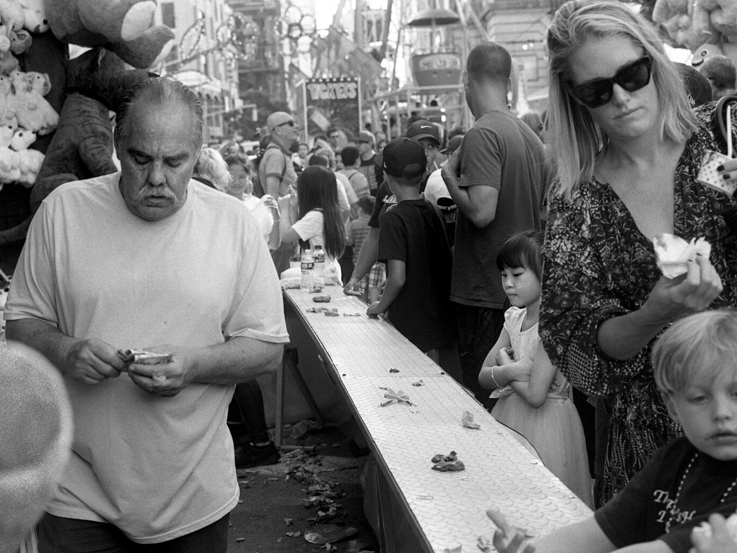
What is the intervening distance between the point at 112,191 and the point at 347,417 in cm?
468

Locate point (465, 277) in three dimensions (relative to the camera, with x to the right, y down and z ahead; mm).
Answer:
(547, 6, 5546)

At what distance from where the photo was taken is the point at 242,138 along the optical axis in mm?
33542

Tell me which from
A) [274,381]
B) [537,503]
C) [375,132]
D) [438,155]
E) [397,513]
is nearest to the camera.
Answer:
[537,503]

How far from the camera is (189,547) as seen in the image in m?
2.81

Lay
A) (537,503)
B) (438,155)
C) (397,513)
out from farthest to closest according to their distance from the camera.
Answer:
(438,155)
(397,513)
(537,503)

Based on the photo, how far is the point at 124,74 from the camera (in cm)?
880

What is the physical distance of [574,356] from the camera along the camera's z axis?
235 centimetres

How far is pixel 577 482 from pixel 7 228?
6.24 metres

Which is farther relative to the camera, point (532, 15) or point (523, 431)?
point (532, 15)

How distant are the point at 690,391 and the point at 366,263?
5427 mm

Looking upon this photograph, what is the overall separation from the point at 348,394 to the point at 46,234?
60.5 inches

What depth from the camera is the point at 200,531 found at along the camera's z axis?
9.29ft

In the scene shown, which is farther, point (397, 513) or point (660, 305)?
point (397, 513)

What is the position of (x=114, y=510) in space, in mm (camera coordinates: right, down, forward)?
(-700, 645, 2714)

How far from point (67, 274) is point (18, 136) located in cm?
611

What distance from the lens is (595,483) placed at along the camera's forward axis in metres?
2.68

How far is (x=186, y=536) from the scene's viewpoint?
280 cm

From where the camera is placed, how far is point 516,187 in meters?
5.46

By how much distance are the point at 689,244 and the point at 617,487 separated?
0.75 metres

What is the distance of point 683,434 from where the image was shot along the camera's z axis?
7.44 ft

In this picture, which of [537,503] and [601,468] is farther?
[601,468]

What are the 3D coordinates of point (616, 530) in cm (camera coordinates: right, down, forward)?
(47, 48, 189)
